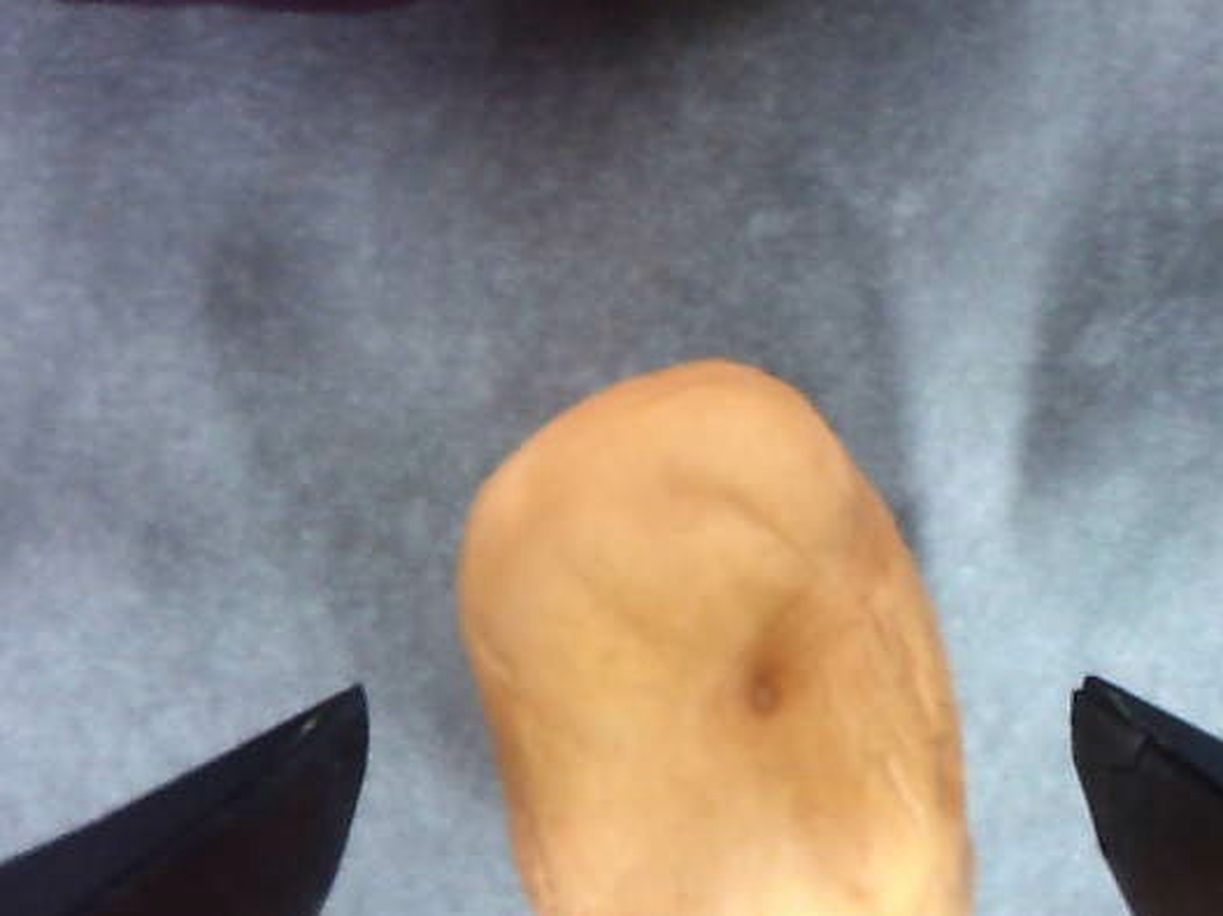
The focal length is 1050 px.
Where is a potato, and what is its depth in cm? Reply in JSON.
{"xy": [724, 698], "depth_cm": 11.1}
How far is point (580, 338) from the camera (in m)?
0.156
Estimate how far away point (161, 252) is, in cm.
14.7
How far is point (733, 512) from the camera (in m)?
0.112
